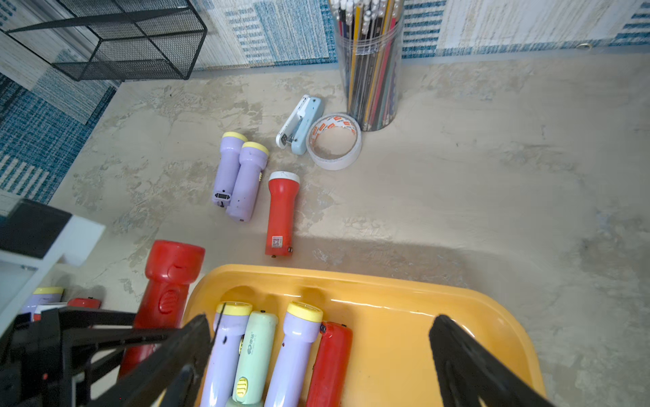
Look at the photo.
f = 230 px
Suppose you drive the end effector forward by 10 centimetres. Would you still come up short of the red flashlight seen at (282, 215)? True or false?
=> True
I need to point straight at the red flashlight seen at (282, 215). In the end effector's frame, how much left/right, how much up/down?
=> Move the gripper 6.0 centimetres to the left and 7.9 centimetres down.
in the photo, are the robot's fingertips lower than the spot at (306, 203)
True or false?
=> True.
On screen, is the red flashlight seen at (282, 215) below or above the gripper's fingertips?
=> The red flashlight seen at (282, 215) appears above the gripper's fingertips in the camera image.
